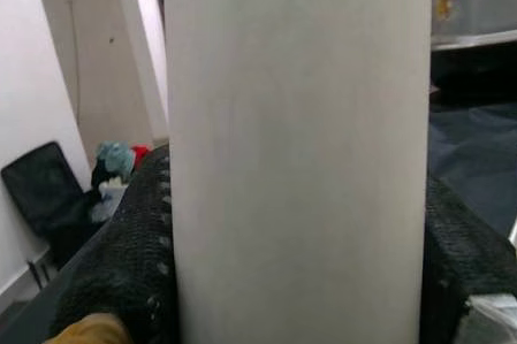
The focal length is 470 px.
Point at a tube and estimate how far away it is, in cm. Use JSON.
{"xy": [297, 151], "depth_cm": 5.3}
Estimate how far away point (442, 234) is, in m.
0.064
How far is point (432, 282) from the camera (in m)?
0.062
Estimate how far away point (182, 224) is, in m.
0.061
